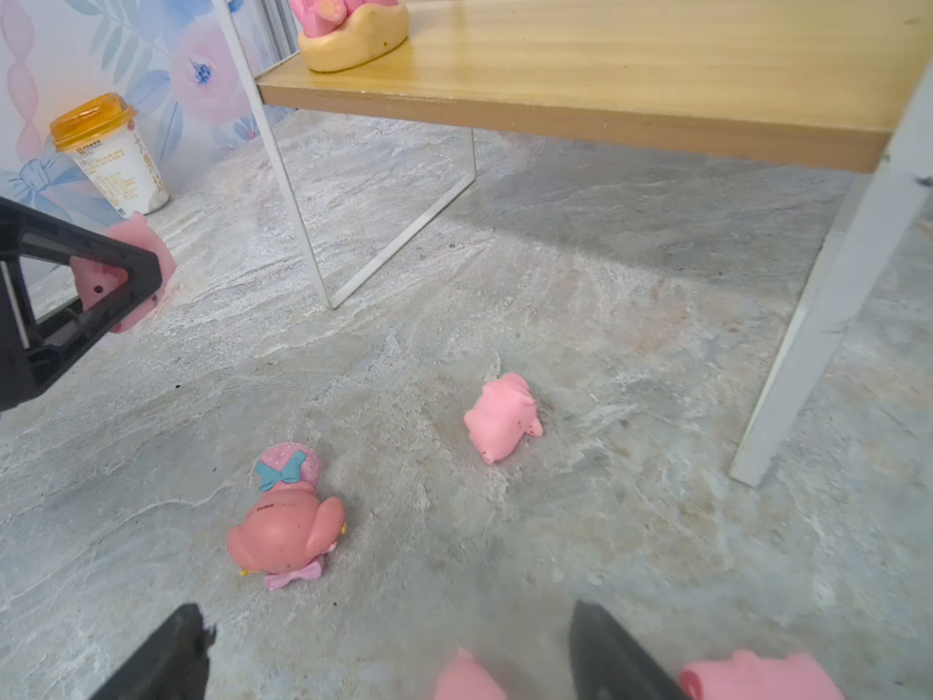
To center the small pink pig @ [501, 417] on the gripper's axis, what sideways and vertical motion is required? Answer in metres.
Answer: 0.053 m right, then 0.055 m down
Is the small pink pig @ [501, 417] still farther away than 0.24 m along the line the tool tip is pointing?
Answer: no
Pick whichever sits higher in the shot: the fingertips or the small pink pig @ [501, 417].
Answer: the small pink pig @ [501, 417]
